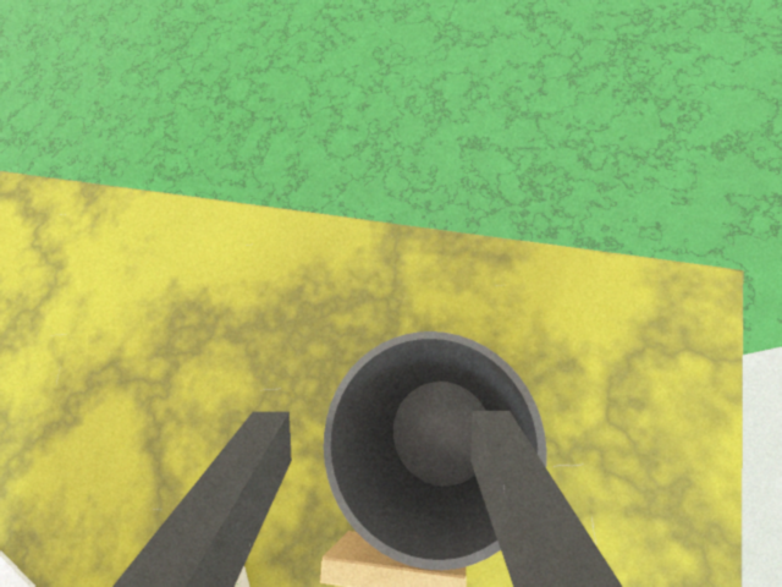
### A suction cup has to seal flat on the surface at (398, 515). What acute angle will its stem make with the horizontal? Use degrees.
6°

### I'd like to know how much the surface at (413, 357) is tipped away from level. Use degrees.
84°

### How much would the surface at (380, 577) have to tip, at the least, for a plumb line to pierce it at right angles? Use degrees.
0°

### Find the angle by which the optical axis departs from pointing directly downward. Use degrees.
20°

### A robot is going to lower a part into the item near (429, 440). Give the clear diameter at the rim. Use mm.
74 millimeters

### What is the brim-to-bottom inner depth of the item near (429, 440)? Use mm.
78 millimeters

